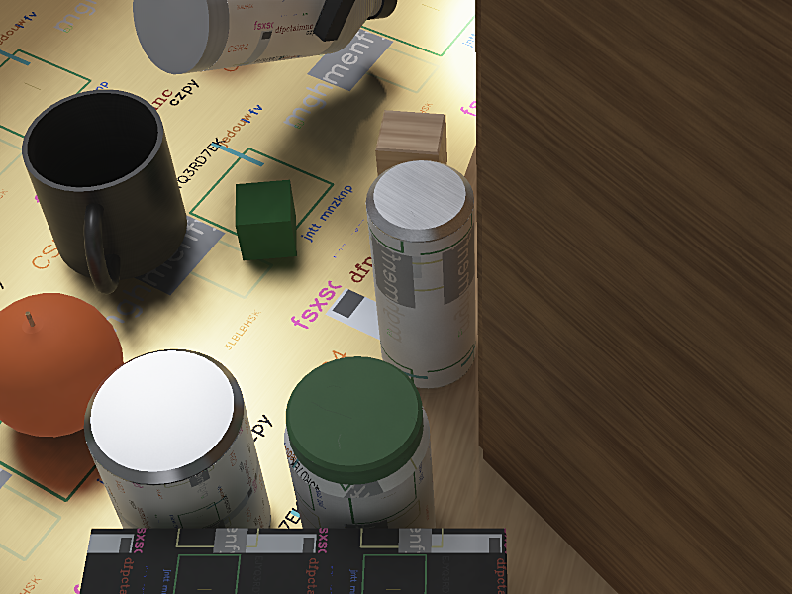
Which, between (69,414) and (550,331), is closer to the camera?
(550,331)

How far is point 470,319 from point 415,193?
91 millimetres

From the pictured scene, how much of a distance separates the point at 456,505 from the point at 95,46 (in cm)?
43.9

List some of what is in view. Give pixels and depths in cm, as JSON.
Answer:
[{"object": "cube", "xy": [265, 220], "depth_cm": 80.3}]

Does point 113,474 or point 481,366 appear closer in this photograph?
point 113,474

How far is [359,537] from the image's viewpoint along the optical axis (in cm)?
61.5

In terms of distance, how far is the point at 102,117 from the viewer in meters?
0.824

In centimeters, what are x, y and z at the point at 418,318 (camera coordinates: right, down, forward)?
(1.1, 1.1, 70.7)

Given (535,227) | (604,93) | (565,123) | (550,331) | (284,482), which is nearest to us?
(604,93)

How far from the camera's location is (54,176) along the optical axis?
0.830 metres

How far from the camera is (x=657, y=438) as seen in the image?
55.9cm

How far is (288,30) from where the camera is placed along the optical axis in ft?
2.673

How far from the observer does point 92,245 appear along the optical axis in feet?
2.478

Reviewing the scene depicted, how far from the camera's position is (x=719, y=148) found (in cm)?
42.3

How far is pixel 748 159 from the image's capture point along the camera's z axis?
1.358ft

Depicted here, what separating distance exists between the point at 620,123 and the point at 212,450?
0.842 feet

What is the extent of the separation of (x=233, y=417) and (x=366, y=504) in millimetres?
73

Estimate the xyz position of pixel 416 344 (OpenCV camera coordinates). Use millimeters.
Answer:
(11, 25, 725)
